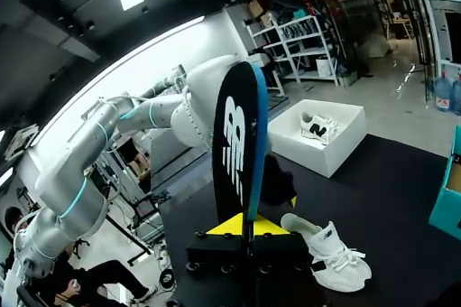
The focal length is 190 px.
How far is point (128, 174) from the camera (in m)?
1.812
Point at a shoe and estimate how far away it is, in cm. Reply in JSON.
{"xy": [318, 127], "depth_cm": 82.8}
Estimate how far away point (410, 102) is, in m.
1.860
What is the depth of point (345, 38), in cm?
280.3
